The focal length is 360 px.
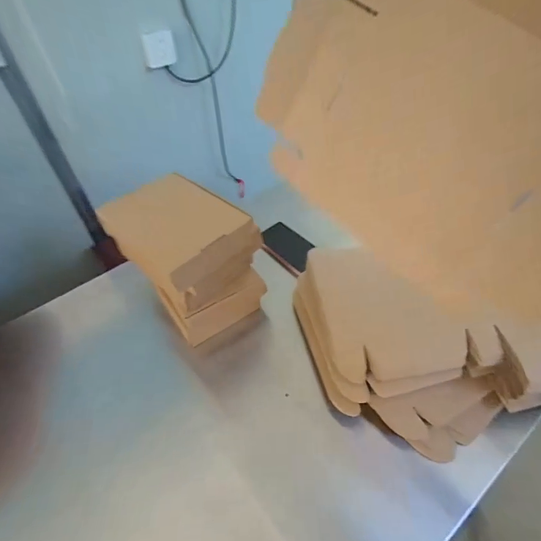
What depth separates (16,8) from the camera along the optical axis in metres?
0.836

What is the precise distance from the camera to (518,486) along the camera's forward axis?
3.493 ft

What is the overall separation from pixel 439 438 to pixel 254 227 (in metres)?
0.390

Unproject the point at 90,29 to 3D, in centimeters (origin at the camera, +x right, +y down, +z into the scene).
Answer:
(-48.1, -64.4, 97.2)

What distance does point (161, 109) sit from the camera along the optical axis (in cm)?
123.1

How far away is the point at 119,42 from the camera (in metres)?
1.043

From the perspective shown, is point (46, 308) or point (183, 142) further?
point (183, 142)

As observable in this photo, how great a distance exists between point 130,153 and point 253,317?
34.97 inches

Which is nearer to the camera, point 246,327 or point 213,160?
point 246,327

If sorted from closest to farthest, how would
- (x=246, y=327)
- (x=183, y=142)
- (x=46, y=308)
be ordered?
1. (x=246, y=327)
2. (x=46, y=308)
3. (x=183, y=142)

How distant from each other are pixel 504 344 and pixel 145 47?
1193 mm

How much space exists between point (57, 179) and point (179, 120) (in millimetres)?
450

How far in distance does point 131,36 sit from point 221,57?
282 mm

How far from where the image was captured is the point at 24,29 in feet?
2.838

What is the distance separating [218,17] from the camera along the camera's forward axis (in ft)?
3.664

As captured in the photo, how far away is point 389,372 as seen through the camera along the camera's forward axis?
0.495 metres

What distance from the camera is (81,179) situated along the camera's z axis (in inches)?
46.58

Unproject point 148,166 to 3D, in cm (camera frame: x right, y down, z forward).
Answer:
(-44.3, -37.9, 131.9)

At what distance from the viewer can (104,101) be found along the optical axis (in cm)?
110.4

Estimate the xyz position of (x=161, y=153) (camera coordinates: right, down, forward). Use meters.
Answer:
(-0.395, -0.426, 1.322)

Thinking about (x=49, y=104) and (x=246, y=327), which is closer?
(x=246, y=327)

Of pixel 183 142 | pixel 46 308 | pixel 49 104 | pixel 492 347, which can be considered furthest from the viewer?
pixel 183 142

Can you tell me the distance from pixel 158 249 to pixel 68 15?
76.7cm
